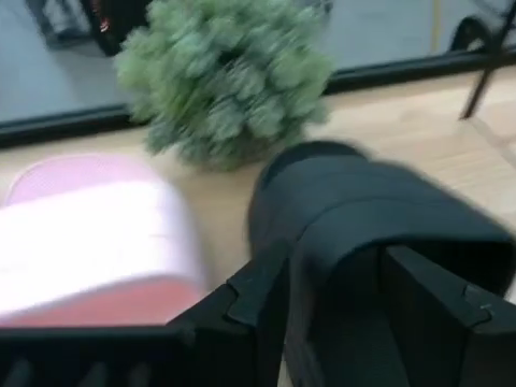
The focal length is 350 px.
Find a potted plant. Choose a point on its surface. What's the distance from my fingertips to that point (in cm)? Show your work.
Where the fingertips would meet: pixel (338, 257), depth ≈ 11.0 cm
Potted plant: pixel (225, 68), depth ≈ 20.8 cm
Forward = object depth - fingertip depth = 20.8 - 11.0 = 9.8 cm
Right of the fingertips ≈ -5.9 cm
Down from the fingertips ≈ -9.6 cm
Distance = √(forward² + right² + down²) = √(9.8² + (-5.9)² + (-9.6)²) = 14.9 cm
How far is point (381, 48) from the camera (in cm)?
227.8
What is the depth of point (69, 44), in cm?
223.1
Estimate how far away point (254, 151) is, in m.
0.237
